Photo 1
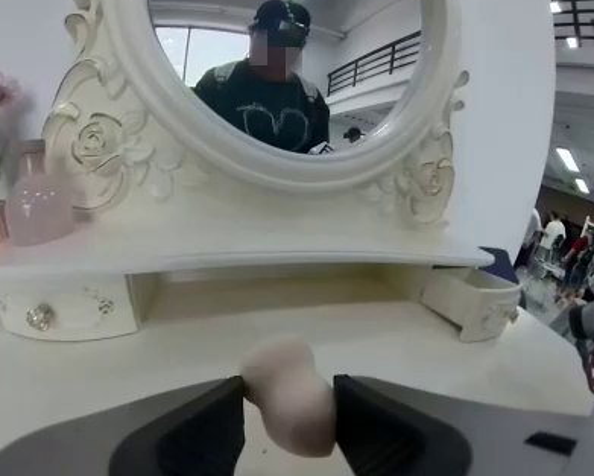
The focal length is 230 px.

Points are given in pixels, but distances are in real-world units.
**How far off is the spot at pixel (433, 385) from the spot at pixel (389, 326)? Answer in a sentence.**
The spot at pixel (433, 385) lies at a distance from the spot at pixel (389, 326) of about 10.0 cm.

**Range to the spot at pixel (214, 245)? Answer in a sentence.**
Along the camera's viewing axis, the spot at pixel (214, 245) is 21.6 cm out.

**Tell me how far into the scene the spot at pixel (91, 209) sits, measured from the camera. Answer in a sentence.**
Seen from the camera, the spot at pixel (91, 209) lies at a depth of 23.0 cm.

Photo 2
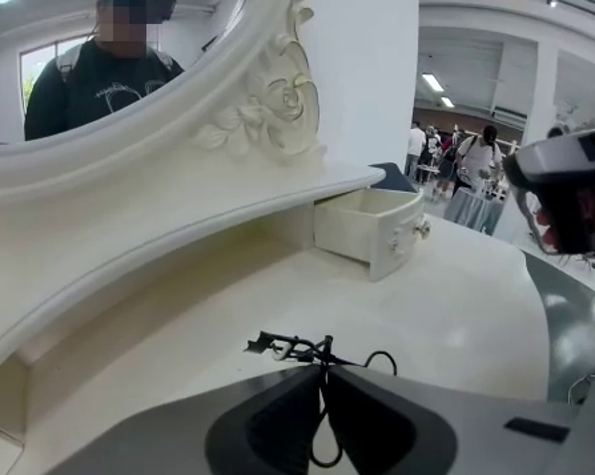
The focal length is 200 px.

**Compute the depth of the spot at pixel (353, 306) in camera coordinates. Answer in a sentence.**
The picture puts the spot at pixel (353, 306) at a depth of 18.2 cm.

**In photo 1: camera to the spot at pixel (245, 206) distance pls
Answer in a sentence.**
The range from the camera to the spot at pixel (245, 206) is 30.7 cm.

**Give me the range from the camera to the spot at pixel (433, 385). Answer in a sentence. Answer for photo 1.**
Relative to the camera, the spot at pixel (433, 385) sits at a depth of 18.8 cm.

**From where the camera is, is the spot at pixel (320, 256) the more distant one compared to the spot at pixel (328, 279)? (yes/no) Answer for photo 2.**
yes

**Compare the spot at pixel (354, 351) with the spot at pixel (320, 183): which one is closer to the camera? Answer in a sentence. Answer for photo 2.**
Measured from the camera, the closer of the spot at pixel (354, 351) and the spot at pixel (320, 183) is the spot at pixel (354, 351).

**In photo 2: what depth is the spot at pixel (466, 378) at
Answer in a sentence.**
Relative to the camera, the spot at pixel (466, 378) sits at a depth of 10.1 cm.

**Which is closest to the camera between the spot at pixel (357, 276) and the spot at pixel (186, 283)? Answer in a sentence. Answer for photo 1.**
Between the spot at pixel (186, 283) and the spot at pixel (357, 276), the nearer to the camera turns out to be the spot at pixel (186, 283).

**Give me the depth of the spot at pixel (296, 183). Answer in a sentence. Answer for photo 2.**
The distance between the camera and the spot at pixel (296, 183) comes out to 23.6 cm.

